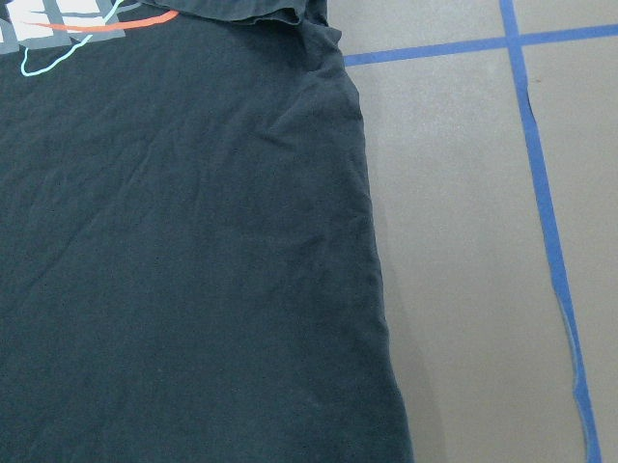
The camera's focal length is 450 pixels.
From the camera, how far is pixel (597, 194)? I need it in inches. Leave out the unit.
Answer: 11.9
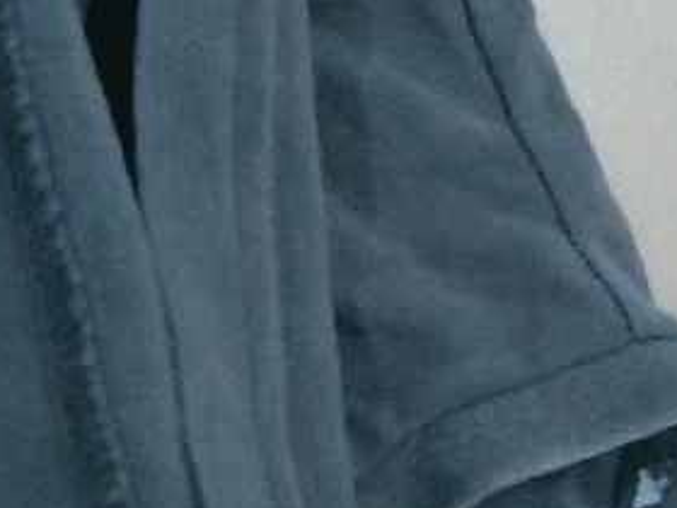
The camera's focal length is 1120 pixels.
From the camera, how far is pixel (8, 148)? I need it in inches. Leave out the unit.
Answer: 6.0
